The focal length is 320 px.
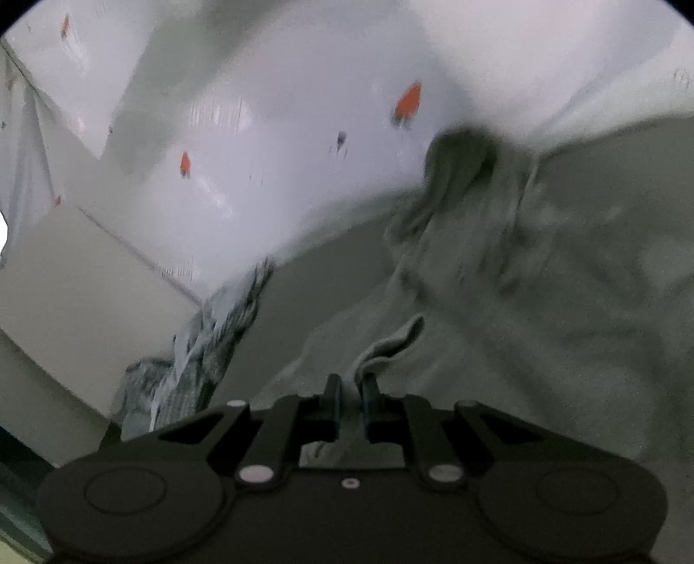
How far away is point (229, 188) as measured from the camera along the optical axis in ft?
2.012

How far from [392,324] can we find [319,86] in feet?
1.215

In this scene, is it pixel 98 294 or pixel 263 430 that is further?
pixel 98 294

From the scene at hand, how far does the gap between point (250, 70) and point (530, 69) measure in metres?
0.422

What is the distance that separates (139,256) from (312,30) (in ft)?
2.417

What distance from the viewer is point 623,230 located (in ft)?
0.736

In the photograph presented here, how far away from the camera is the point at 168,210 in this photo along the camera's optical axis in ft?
2.303

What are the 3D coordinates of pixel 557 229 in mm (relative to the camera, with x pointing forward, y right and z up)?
(282, 211, 75)

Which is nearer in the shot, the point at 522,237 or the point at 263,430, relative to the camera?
the point at 263,430

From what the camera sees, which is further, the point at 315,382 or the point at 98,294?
the point at 98,294

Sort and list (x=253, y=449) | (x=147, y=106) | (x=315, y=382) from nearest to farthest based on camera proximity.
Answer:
1. (x=253, y=449)
2. (x=315, y=382)
3. (x=147, y=106)

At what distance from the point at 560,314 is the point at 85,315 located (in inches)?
37.00

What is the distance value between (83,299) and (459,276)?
86.2 centimetres

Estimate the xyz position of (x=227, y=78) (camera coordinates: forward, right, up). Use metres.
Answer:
(0.423, -0.215, 0.379)

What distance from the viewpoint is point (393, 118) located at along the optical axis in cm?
42.8

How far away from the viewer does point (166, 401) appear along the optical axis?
0.520 metres

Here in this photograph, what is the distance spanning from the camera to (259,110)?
1.526 feet

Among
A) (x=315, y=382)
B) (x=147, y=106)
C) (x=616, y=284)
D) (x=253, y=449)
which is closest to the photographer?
(x=253, y=449)

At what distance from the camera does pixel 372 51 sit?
350 millimetres

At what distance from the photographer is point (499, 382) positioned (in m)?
0.231

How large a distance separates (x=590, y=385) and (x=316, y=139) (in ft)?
1.673

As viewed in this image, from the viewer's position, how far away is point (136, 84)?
438 millimetres

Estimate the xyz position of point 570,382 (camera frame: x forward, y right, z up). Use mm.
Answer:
(189, 155, -58)
